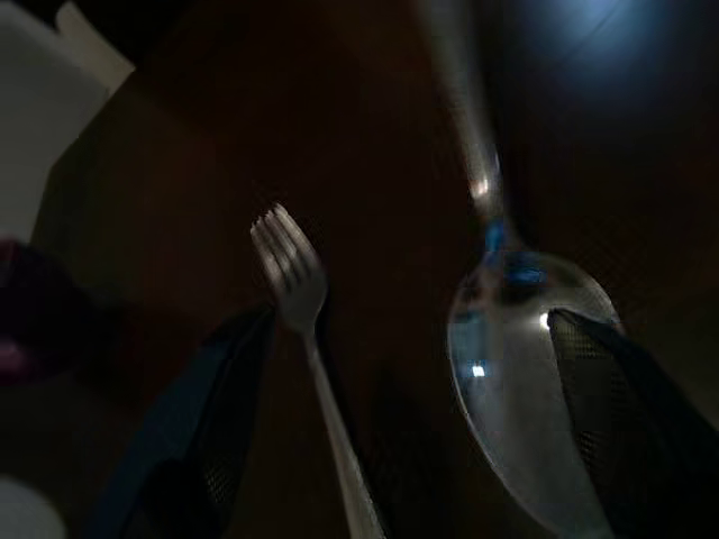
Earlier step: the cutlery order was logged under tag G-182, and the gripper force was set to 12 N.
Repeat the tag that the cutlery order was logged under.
The cutlery order was logged under tag G-182.
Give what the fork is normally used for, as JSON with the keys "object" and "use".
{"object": "fork", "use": "picking up and eating food"}
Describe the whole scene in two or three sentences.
A metal fork and a large, shiny metal spoon lie on a dark surface in dim light, with dark gripper fingers reaching in from the bottom. At the left edge there are a pale angular object, a dark purplish-pink object and a pale rounded shape, all only partly in view.
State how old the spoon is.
Can't tell from the photo.
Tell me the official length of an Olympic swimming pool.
50 metres
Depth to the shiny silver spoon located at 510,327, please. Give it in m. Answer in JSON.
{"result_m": 0.126}
